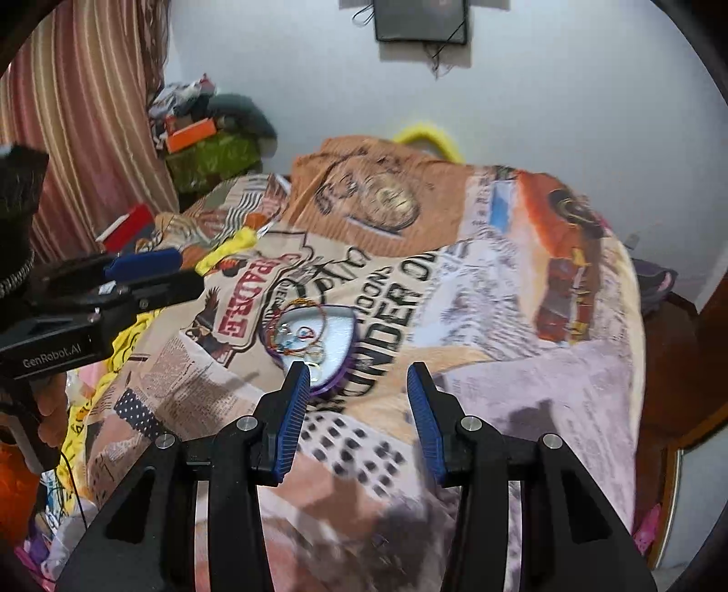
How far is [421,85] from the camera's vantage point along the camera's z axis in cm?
96.0

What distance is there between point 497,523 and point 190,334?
36.5 centimetres

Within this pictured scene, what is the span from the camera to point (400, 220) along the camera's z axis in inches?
21.12

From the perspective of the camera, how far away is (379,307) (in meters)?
0.324

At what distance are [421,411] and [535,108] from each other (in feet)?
4.380

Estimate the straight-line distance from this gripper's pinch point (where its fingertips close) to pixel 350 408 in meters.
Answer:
0.103

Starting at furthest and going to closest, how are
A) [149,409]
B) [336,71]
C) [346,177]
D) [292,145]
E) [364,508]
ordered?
[292,145]
[336,71]
[346,177]
[149,409]
[364,508]

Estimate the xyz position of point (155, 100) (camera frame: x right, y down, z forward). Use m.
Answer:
(-1.343, -1.353, 1.156)

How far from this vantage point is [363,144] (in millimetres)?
596

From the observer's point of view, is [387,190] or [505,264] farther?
[387,190]

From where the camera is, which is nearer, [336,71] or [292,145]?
[336,71]

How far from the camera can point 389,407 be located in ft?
0.701

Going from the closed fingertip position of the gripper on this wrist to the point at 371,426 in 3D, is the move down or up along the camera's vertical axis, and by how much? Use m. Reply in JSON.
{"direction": "down", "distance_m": 0.061}

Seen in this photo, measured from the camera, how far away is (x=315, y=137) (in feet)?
4.514

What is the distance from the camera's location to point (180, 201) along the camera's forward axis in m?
1.531

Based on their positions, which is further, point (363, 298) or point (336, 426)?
point (363, 298)

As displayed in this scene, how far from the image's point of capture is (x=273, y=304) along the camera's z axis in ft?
1.142

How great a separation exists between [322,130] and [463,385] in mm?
1517

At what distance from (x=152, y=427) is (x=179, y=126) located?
157.5 centimetres

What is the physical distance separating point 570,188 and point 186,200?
1.959m

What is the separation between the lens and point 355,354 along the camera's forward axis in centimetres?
29.0

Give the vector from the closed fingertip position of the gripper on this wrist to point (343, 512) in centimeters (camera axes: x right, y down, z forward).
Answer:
(-0.9, 11.1, 2.7)

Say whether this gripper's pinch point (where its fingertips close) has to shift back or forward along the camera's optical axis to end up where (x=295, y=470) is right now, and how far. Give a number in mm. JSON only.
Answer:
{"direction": "forward", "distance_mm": 51}

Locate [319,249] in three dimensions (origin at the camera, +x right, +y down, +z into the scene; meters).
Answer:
(-0.066, -0.096, 0.514)

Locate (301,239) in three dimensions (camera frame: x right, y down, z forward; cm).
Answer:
(-10.2, -11.9, 52.8)

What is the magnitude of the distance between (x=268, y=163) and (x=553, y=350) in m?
1.855

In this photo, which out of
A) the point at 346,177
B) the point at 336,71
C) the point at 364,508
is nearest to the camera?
the point at 364,508
